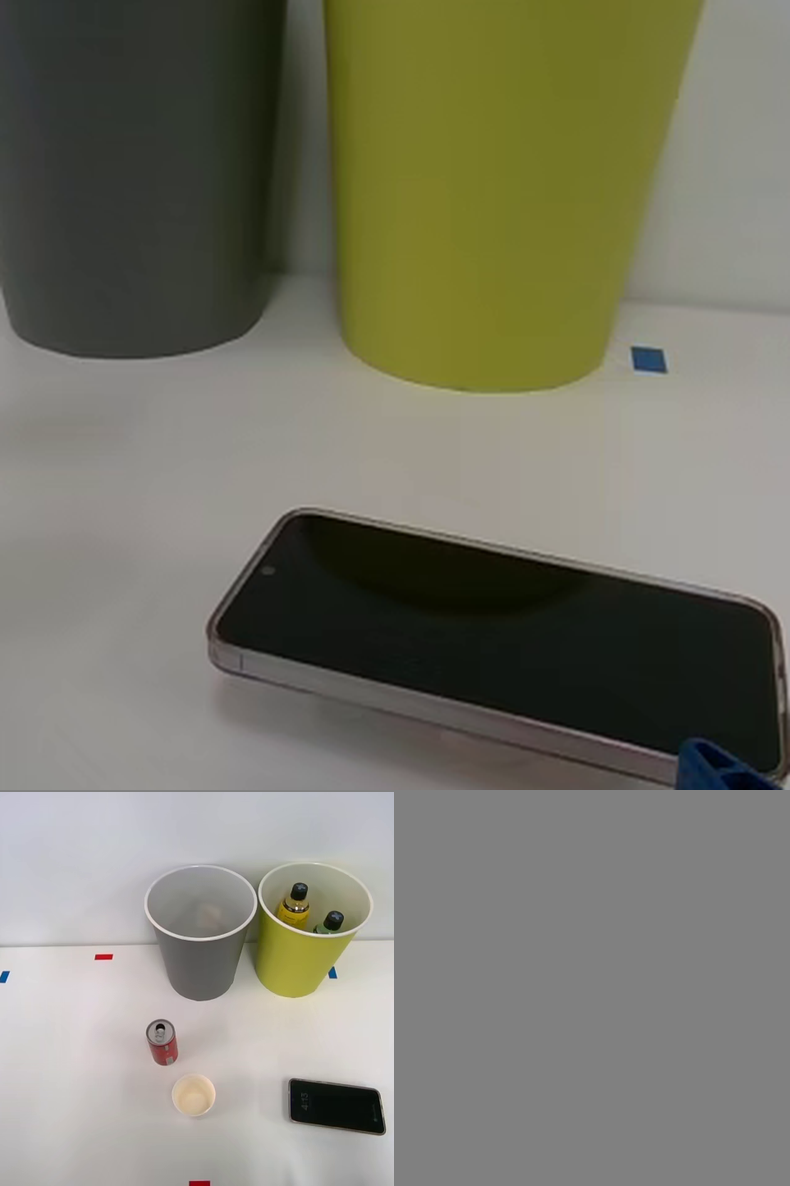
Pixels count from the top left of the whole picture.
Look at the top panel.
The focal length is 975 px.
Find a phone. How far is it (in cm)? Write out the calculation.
Position in the image: (503, 642)
Opposite edges: (227, 590), (789, 709)
Size in pixels = √((789 - 227)² + (709 - 590)²) = 574 px
True size ≈ 16.4 cm
Distance = focal length × true size / size in pixels = 975 × 16.4 / 574 = 27.9 cm
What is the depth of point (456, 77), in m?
0.44
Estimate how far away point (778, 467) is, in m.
0.46
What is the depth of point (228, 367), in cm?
54.8
